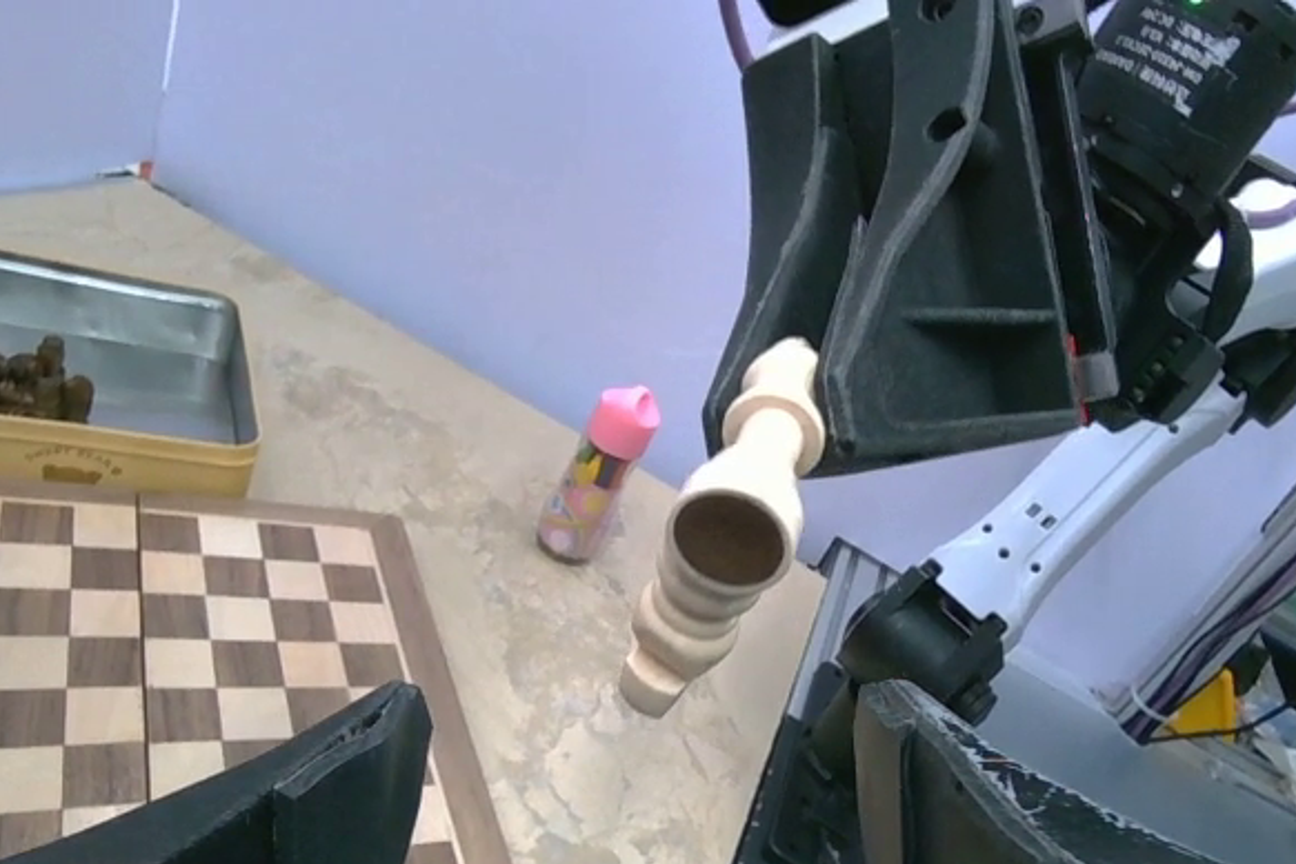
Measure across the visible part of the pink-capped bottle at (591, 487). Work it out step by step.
Actual size ≈ 13.5 cm
Endpoints: (556, 558), (642, 387)
Size in pixels = sqrt((642 - 556)^2 + (558 - 387)^2) = 191 px
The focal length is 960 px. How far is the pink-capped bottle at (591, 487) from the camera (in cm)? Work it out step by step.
Distance from the camera = focal length * actual size / size in pixels = 960 * 13.5 / 191 = 67.9 cm
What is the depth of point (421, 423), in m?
0.731
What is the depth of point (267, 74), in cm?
82.9
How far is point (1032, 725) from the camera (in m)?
0.762
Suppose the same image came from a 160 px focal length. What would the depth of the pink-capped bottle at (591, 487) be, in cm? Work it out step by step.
Distance from the camera = focal length * actual size / size in pixels = 160 * 13.5 / 191 = 11.3 cm
